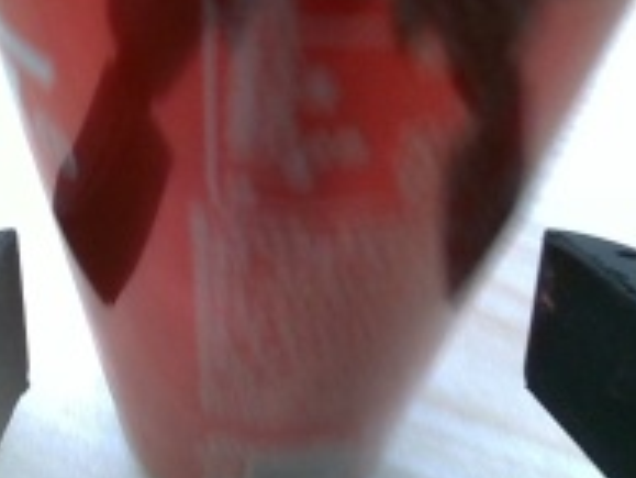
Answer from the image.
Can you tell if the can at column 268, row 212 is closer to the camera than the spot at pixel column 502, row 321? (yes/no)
yes
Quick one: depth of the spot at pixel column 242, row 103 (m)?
Approximately 0.063 meters.
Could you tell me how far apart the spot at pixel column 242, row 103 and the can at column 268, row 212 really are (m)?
approx 0.013 meters
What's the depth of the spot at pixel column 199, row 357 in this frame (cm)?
The spot at pixel column 199, row 357 sits about 9.4 centimeters away.
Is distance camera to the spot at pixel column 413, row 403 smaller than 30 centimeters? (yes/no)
yes
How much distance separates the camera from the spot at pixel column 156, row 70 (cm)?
I'd estimate 6.2 centimeters.
